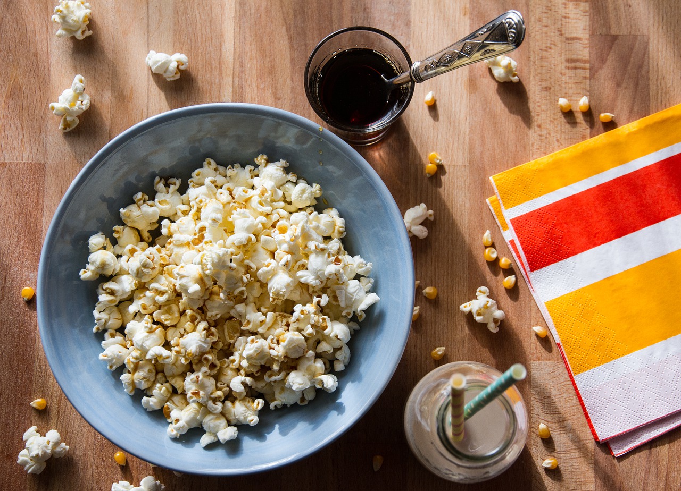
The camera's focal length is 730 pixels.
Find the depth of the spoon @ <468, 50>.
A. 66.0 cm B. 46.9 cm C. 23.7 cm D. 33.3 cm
B
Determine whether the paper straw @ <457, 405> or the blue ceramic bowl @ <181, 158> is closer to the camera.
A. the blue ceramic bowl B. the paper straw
B
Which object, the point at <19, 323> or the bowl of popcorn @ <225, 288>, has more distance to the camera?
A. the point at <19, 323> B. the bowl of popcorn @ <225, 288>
A
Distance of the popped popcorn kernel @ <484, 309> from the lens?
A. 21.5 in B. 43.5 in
A
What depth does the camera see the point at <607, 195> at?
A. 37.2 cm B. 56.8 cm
B
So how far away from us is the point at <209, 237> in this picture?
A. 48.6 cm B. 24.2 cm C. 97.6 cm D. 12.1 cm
A
